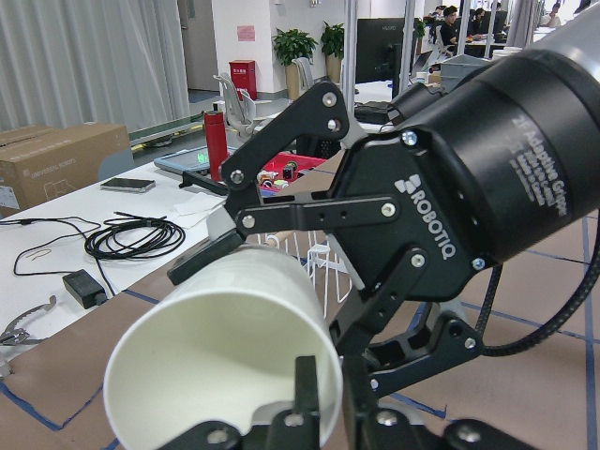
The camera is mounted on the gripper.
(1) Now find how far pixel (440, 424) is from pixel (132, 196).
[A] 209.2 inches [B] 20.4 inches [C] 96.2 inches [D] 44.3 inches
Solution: D
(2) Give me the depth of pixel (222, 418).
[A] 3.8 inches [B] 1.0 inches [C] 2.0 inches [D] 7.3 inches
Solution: D
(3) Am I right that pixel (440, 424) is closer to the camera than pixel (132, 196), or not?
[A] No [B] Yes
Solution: B
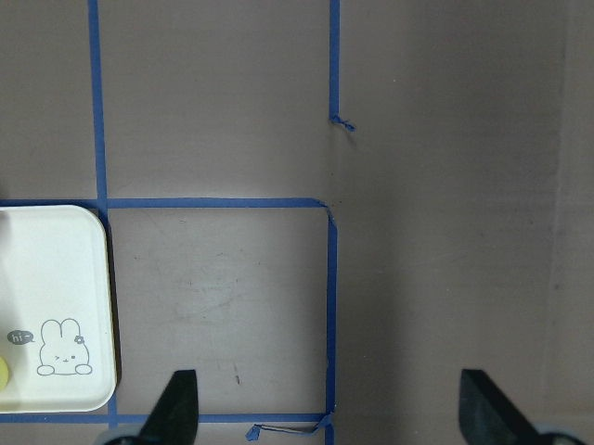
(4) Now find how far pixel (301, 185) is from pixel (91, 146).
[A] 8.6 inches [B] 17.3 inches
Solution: A
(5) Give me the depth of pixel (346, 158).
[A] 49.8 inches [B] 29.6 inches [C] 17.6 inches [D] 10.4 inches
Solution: C
